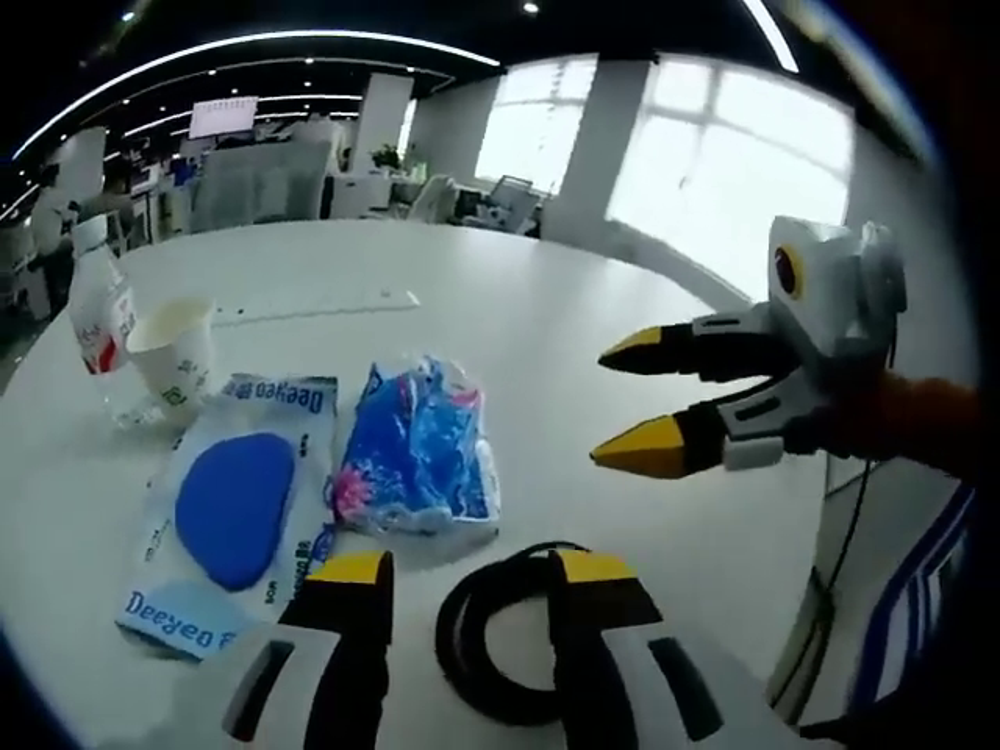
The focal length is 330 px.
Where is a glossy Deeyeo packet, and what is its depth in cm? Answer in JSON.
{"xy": [232, 508], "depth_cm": 16.0}
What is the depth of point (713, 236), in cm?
149.6
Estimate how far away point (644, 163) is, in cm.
174.5
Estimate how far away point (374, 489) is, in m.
0.191
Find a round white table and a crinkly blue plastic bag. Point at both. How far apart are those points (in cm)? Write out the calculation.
Round white table: pixel (516, 321), depth ≈ 42.5 cm
Crinkly blue plastic bag: pixel (414, 455), depth ≈ 20.6 cm
Gap in the image plane ≈ 15.9 cm
Depth gap = 42.5 − 20.6 = 21.9 cm
Total distance = √(gap in the image plane² + depth gap²) = √(15.9² + 21.9²) = 27.1 cm
